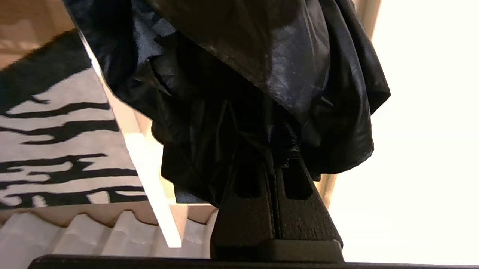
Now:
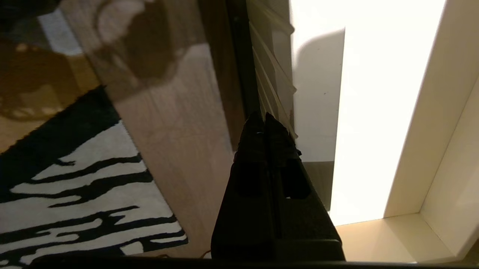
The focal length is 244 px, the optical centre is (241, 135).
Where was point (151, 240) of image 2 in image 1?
[116, 191]
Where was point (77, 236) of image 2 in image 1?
[47, 177]
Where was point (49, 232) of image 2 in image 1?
[21, 169]
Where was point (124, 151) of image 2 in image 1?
[95, 96]
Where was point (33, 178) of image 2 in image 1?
[7, 111]
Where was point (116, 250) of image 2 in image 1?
[83, 197]
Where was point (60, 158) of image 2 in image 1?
[35, 95]
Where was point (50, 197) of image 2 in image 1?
[23, 134]
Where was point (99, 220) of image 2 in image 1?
[69, 164]
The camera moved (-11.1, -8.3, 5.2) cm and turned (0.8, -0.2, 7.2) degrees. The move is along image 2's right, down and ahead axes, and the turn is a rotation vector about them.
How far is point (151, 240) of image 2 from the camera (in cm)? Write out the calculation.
In image 1: (116, 191)
Lens distortion: small
Without the rotation = (116, 191) rotated by (-0.8, 0.2, -7.2) degrees = (125, 210)
Parallax in y = 210 - 240 = -30 px
Pixels from centre = 210 - 135 = 75 px
Depth = (focal length × move down - pixels from centre × move ahead) / parallax = (244 × (-8.3) - 75 × 5.2) / (-30) = (-2025.2 - 390) / (-30) = -2415.2 / (-30) = 80.5 cm
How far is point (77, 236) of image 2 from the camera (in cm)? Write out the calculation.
In image 1: (47, 177)
Lens distortion: small
Without the rotation = (47, 177) rotated by (-0.8, 0.2, -7.2) degrees = (55, 204)
Parallax in y = 204 - 236 = -32 px
Pixels from centre = 204 - 135 = 69 px
Depth = (focal length × move down - pixels from centre × move ahead) / parallax = (244 × (-8.3) - 69 × 5.2) / (-32) = (-2025.2 - 358.8) / (-32) = -2384 / (-32) = 74.5 cm
